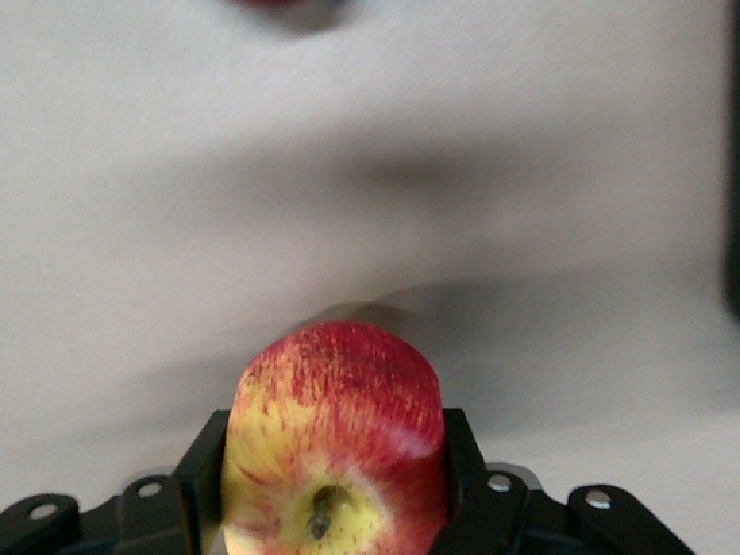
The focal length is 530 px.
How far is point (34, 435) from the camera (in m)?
0.204
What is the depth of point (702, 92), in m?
0.168
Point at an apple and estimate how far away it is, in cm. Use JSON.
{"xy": [334, 467], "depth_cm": 12.8}
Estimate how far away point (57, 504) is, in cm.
10.7
